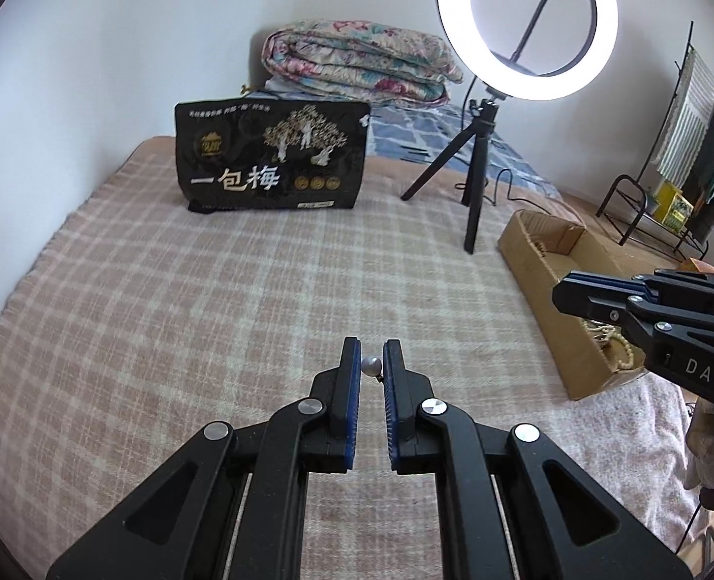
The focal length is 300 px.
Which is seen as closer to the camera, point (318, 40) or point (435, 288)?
point (435, 288)

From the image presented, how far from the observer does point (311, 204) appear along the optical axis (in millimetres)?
381

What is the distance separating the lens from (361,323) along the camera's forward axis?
0.911ft

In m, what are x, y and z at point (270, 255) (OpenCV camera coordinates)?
(-0.094, -0.037, 0.318)

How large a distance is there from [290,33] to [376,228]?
918 millimetres

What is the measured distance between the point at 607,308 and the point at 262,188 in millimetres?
366

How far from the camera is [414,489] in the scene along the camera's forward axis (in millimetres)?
182

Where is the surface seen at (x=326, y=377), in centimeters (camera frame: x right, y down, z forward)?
(-1.0, 2.8, 9.5)

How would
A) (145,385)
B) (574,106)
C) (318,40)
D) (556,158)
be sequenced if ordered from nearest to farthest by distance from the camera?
(145,385), (318,40), (574,106), (556,158)

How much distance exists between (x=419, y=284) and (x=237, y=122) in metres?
0.277

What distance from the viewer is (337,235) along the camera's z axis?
35.9 centimetres

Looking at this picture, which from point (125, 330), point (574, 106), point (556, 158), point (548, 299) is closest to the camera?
point (125, 330)

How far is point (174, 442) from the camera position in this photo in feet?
0.566

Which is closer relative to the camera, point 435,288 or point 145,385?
point 145,385

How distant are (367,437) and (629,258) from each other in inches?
75.96

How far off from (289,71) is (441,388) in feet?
3.629

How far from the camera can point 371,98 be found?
3.199ft

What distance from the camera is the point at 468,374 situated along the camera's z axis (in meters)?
0.255

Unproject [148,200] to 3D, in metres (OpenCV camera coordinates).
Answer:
(-0.302, -0.122, 0.347)

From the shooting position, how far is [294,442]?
0.064 meters

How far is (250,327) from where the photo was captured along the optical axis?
0.833 feet

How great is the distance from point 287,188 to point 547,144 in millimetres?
1875

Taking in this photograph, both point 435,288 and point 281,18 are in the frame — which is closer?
point 435,288
